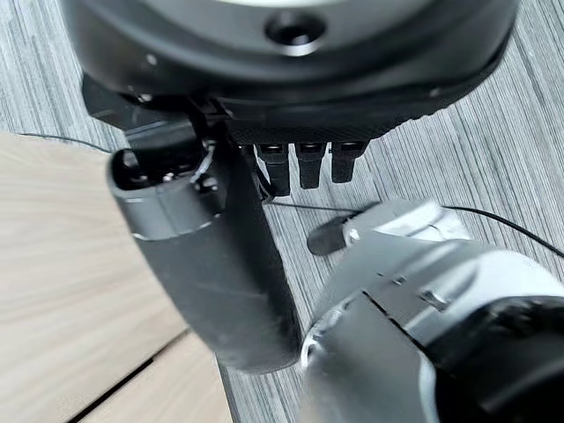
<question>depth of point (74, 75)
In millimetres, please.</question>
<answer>about 601 mm</answer>
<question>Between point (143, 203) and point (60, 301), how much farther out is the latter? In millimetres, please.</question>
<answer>about 233 mm</answer>
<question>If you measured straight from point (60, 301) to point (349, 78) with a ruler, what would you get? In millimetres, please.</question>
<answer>about 372 mm</answer>
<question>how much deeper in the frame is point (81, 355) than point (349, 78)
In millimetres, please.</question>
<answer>about 243 mm</answer>
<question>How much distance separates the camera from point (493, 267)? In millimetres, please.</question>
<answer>about 110 mm</answer>
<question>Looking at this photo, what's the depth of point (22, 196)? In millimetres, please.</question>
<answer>about 297 mm</answer>
